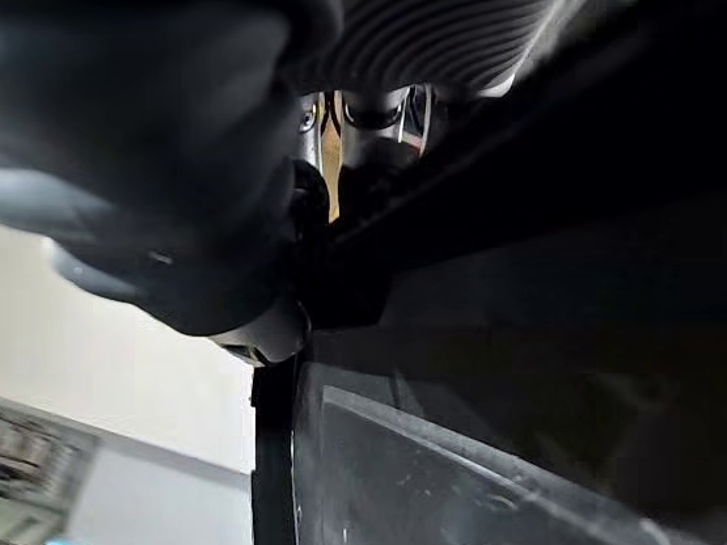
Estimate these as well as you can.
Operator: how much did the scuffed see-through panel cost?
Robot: Can't tell the panel's price from a photo.
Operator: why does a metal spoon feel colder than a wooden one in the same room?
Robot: Metal conducts heat away from your hand faster than wood does.
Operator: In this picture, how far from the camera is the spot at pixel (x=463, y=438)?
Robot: The camera is 8.7 cm from the spot at pixel (x=463, y=438).
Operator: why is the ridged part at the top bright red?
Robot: It isn't red, the ridged part at the top is dark grey or black.
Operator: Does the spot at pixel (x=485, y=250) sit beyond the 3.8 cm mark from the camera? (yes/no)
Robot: Yes
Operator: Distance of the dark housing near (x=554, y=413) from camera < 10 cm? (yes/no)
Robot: Yes
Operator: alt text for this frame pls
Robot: Dark gripper parts beside a scuffed clear panel
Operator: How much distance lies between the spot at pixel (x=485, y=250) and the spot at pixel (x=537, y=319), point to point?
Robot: approx 1.5 cm
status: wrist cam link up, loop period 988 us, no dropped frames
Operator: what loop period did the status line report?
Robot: 988 us
